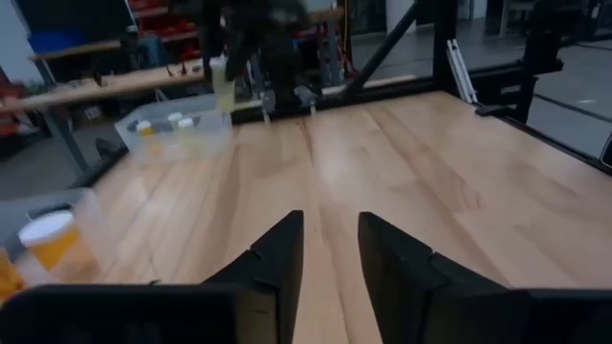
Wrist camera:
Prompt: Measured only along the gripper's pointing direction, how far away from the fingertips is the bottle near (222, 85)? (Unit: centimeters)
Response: 29.6 cm.

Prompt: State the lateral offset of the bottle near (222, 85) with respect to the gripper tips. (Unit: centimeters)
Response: 11.7 cm left.

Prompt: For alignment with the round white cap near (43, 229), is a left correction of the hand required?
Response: Yes.

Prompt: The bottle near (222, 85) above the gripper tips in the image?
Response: Yes.

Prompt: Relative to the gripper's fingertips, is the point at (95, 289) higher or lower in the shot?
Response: Lower.

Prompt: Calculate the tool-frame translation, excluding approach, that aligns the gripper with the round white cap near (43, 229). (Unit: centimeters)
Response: 26.9 cm left / 9.7 cm down.

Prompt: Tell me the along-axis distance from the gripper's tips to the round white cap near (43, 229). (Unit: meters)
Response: 0.164 m.

